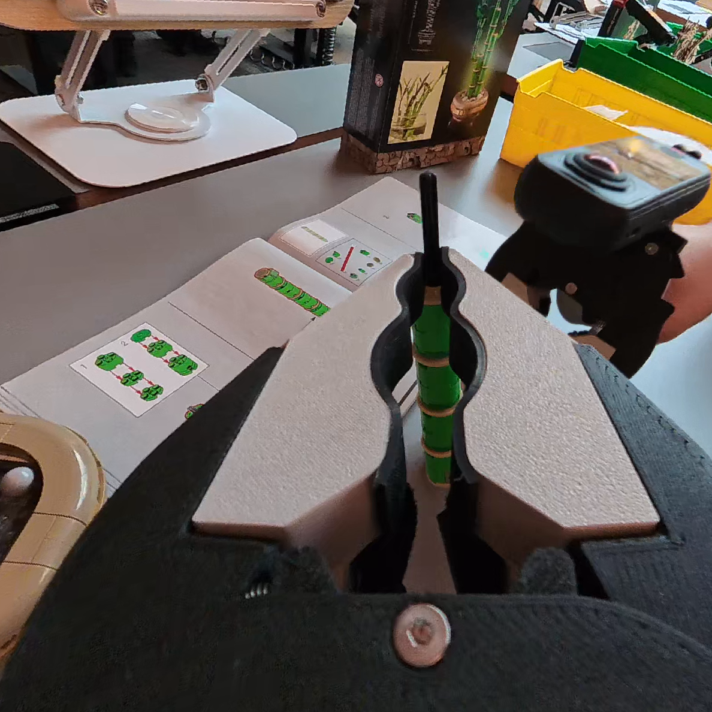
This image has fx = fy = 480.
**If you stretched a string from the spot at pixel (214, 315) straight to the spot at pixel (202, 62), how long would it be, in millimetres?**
2411 millimetres or so.

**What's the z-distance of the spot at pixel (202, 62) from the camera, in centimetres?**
Roughly 224.5 centimetres.

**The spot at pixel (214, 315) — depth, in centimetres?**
I'd say 33.9 centimetres.

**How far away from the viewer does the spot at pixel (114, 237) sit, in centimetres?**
37.8 centimetres or so.

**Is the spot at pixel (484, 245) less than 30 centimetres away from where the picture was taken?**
no

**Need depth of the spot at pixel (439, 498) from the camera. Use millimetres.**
Around 278 millimetres.

